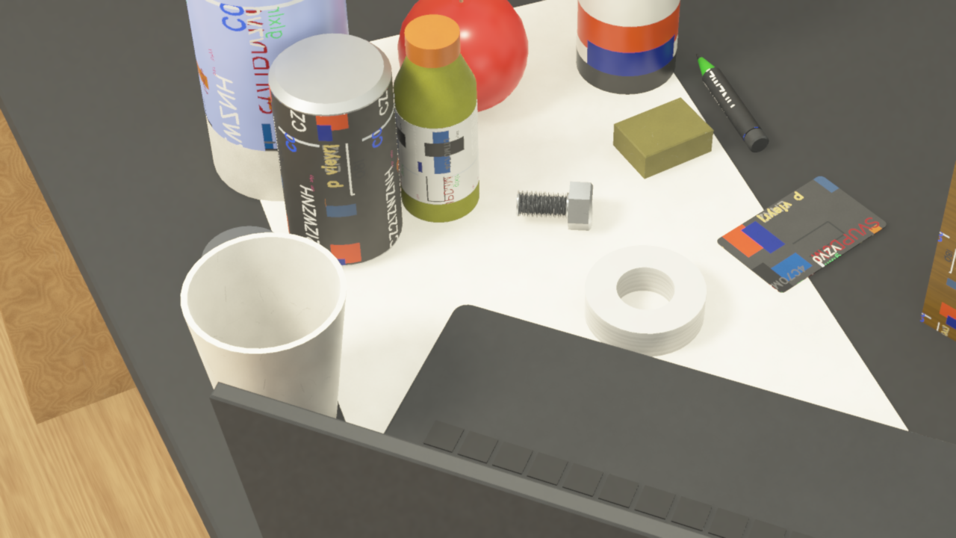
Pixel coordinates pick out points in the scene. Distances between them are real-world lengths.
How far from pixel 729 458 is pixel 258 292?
256 millimetres

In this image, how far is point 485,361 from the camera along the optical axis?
98.9cm

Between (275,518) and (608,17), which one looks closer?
(275,518)

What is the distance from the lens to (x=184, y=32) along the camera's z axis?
120.8 cm

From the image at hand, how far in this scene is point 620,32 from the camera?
1.12 meters

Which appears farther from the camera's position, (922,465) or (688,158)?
(688,158)

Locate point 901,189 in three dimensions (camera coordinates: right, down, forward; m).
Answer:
(0.249, -0.047, 1.092)

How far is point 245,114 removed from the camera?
1048 mm

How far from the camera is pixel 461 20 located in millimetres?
1095

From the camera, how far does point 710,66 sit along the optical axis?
115.5 centimetres

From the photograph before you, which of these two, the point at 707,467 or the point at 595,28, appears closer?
the point at 707,467

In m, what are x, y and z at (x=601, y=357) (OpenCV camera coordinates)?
(0.066, 0.047, 0.989)

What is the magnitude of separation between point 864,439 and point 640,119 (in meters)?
0.26

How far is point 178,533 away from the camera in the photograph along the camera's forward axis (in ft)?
5.83

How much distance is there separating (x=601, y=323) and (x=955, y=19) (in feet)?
1.20

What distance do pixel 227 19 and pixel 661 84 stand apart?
0.970ft

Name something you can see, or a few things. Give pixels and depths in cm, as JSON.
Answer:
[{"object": "cup", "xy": [268, 312], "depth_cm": 97.1}, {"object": "can", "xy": [337, 145], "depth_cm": 98.4}]

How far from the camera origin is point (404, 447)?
2.343 feet
